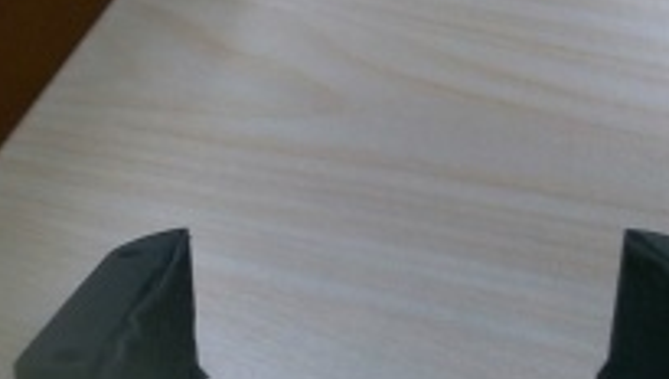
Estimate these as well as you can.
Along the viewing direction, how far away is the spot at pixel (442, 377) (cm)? Roughly 13.3 cm.
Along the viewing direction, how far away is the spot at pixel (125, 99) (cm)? Roughly 18.2 cm.
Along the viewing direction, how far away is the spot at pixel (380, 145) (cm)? Roughly 16.7 cm.
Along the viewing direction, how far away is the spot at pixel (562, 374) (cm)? Roughly 13.2 cm.
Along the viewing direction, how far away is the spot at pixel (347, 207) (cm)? Roughly 15.8 cm.
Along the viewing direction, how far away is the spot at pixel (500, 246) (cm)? Roughly 14.8 cm.
